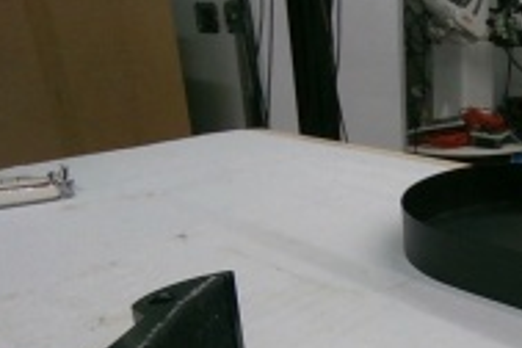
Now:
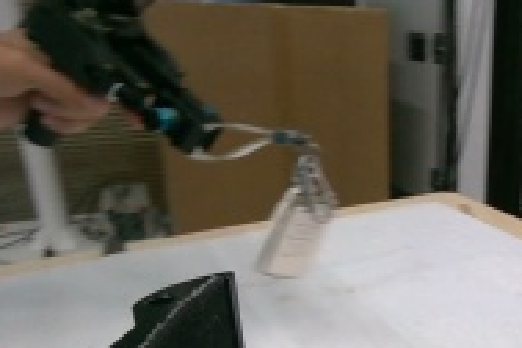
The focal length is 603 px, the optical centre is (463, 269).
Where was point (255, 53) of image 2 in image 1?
[8, 24]
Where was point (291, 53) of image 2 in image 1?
[56, 24]
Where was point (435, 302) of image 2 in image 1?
[246, 193]
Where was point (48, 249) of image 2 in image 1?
out of view
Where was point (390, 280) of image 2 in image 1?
[195, 184]
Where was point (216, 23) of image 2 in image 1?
out of view
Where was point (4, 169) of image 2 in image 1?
out of view
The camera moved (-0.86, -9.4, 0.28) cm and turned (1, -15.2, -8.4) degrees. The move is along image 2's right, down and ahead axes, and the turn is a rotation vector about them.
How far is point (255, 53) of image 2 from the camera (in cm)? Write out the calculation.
Same point in image 1: (8, 24)
Lens distortion: too large to triangulate
Depth by eye ≈ 183.2 cm
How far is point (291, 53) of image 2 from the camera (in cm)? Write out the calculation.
Same point in image 1: (56, 24)
Lens distortion: too large to triangulate
Depth by eye ≈ 188.8 cm
